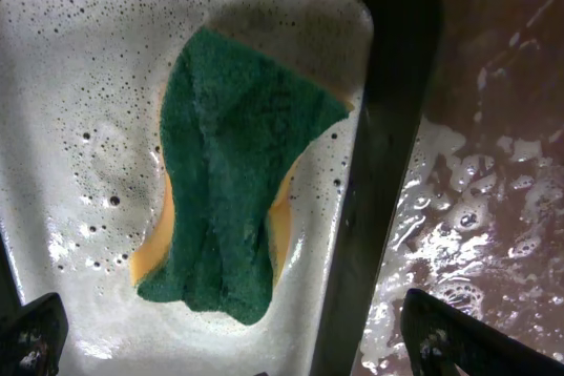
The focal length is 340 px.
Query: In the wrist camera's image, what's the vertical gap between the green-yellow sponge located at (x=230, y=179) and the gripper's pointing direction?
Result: up by 1.7 cm
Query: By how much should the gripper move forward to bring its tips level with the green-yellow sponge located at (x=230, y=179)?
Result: 5.1 cm
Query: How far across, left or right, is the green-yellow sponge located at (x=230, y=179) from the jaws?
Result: left by 0.2 cm
